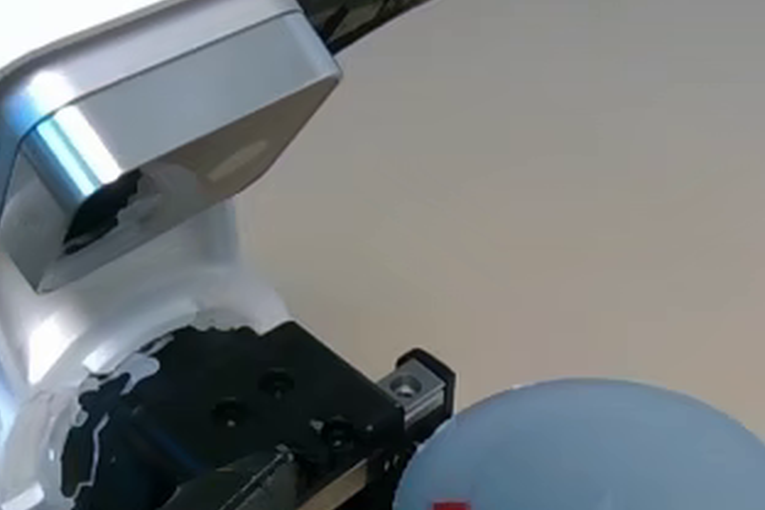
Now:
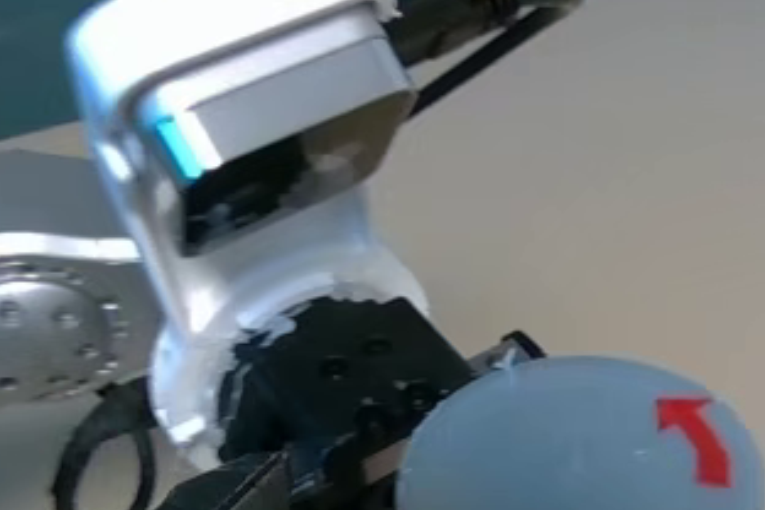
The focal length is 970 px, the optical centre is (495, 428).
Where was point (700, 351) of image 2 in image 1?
[600, 365]
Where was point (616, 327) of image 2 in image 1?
[510, 340]
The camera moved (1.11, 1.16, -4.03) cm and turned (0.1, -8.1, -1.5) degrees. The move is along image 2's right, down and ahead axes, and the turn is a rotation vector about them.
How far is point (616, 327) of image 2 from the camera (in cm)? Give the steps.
In image 1: (510, 340)
Lens distortion: small
Corrected for the turn = (510, 340) rotated by (-0.1, 8.1, 1.5) degrees = (651, 343)
Parallax in x = 651 - 616 = 35 px
Pixels from centre = 651 - 495 = 156 px
Depth = (focal length * move right - pixels from centre * move ahead) / parallax = (970 * 1.11 - 156 * (-4.03)) / 35 = (1076.7 - (-628.68)) / 35 = 1705.38 / 35 = 48.7 cm
